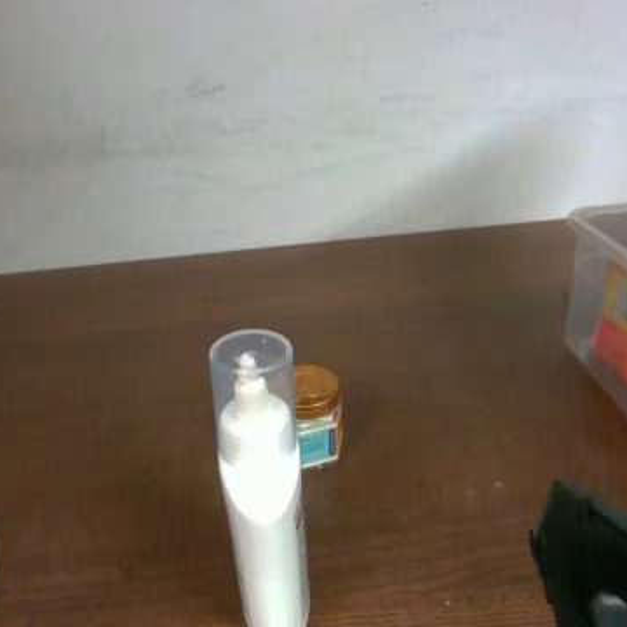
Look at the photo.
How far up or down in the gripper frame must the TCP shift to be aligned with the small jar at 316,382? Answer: 4.0 inches down
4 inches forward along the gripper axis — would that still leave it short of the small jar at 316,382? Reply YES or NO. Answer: YES
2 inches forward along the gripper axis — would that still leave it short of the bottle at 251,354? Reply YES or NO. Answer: YES
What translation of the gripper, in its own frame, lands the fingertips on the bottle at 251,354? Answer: 0.2 inches to the left; 1.0 inches down; 3.8 inches forward
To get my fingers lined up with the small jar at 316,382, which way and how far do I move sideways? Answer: 1.0 inches to the right
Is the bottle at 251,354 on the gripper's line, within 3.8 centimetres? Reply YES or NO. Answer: YES
